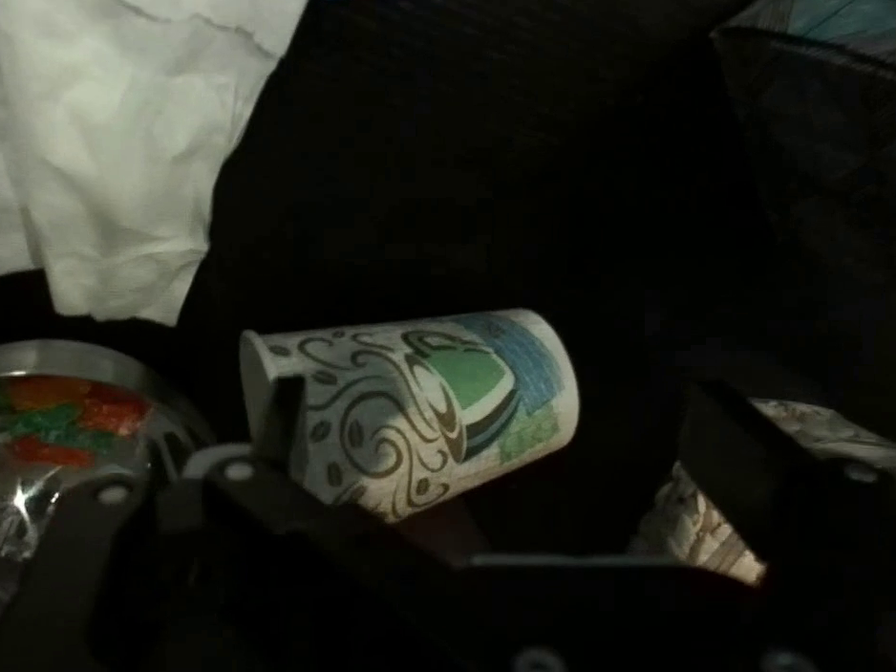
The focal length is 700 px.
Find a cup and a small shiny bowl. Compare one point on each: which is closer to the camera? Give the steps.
Cup: pixel (441, 396), depth: about 23.5 cm
Small shiny bowl: pixel (54, 417), depth: about 26.8 cm
Comparison: 23.5 < 26.8
Closer to the camera: cup
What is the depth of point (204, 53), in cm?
21.3
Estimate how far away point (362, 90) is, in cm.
24.2
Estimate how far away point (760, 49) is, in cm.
24.2
